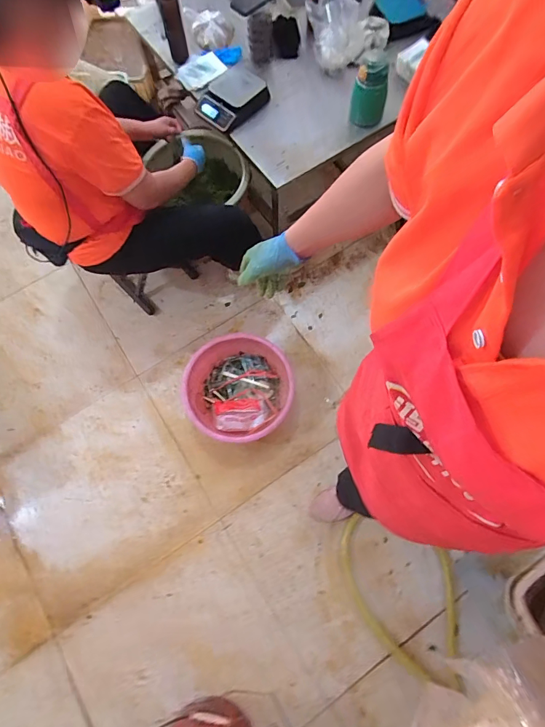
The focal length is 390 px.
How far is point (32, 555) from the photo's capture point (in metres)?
1.316

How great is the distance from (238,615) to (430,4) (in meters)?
2.274

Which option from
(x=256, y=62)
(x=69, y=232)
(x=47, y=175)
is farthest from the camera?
(x=256, y=62)

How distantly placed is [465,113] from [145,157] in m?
1.429

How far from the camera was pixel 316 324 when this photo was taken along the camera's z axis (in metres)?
1.560

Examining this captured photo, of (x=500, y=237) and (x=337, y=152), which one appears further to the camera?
(x=337, y=152)

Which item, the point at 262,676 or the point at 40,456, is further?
the point at 40,456

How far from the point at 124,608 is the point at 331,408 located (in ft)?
3.117

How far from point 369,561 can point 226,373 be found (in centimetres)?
81.3

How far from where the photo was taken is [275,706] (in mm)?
1166

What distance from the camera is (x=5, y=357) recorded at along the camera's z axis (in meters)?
1.596

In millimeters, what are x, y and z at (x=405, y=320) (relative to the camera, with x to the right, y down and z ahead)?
(99, -32, 288)

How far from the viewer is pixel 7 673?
1.208 meters

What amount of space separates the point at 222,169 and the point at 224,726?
171.7cm

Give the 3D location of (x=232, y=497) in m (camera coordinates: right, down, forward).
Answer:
(-0.138, 0.467, 1.351)

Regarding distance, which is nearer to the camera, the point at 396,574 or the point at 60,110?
the point at 60,110

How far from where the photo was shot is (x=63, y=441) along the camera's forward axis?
1443 millimetres

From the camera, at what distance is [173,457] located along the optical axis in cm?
139.9

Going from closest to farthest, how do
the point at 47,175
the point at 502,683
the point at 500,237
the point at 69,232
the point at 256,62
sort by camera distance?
the point at 500,237
the point at 502,683
the point at 47,175
the point at 69,232
the point at 256,62

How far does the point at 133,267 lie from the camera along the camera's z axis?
1246 mm

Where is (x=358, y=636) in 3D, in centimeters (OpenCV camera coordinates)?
(26.8, 85.5, 121.6)

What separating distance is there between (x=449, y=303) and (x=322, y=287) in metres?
1.380

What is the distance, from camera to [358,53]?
134.5 cm
